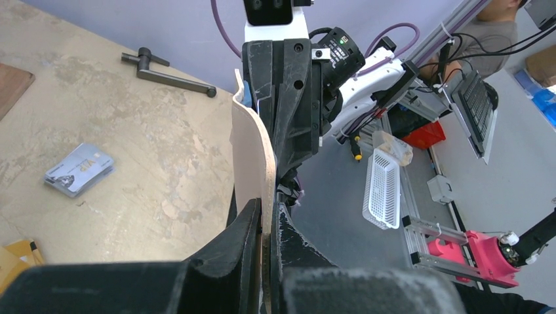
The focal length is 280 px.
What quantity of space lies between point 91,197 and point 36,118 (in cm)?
19.0

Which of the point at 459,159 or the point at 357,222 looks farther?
the point at 459,159

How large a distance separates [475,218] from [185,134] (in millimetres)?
2583

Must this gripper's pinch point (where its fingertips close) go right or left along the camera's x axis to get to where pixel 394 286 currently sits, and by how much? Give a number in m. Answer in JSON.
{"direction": "right", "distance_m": 0.021}

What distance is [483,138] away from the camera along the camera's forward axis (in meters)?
0.60

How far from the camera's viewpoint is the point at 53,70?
1.917ft

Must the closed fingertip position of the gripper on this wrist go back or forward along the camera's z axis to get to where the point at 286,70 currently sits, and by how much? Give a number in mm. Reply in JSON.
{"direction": "forward", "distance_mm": 79}

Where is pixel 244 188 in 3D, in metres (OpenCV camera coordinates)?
(-0.023, 0.017, 0.169)

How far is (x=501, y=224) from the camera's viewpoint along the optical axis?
217.5 cm

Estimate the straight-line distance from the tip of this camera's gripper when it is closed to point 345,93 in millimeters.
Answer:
324

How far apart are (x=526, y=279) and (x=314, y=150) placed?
238.9cm

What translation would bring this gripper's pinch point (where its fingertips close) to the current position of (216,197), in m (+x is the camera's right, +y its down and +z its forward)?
(-0.135, 0.057, 0.457)

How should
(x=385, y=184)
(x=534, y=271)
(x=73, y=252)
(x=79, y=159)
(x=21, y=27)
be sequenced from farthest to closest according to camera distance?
1. (x=534, y=271)
2. (x=385, y=184)
3. (x=21, y=27)
4. (x=79, y=159)
5. (x=73, y=252)

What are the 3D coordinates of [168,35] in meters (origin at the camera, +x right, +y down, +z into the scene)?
(-0.291, -0.315, 0.711)

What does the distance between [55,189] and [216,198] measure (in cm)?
27.9

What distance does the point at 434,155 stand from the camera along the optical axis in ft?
9.60

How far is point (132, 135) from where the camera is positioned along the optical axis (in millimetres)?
591

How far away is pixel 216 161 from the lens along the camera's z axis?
0.66 m

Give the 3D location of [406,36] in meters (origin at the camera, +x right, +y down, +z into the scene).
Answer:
(0.308, -0.305, 0.692)

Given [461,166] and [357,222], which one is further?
[461,166]

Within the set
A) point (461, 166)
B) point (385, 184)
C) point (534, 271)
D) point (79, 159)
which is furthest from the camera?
point (461, 166)

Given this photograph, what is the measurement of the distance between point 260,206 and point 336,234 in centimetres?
61.0

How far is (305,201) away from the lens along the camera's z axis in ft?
2.33

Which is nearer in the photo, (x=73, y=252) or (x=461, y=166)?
(x=73, y=252)

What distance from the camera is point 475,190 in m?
2.44

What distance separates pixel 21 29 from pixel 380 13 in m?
0.79

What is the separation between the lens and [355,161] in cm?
89.9
